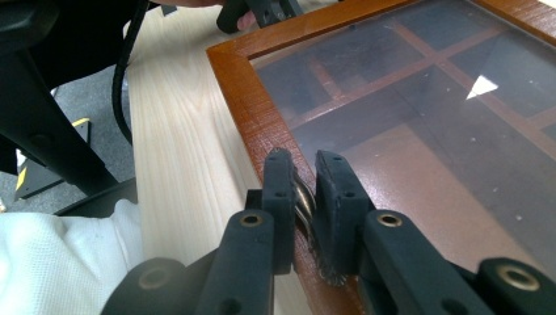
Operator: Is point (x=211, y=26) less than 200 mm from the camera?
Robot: No
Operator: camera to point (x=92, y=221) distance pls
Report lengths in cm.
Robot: About 33.4 cm from the camera.
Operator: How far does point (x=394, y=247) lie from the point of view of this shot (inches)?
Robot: I'd say 2.4 in.
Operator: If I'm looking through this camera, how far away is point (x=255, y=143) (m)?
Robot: I'd estimate 0.149 m.
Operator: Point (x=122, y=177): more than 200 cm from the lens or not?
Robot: No
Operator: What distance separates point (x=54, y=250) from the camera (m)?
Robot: I'd say 0.271 m.
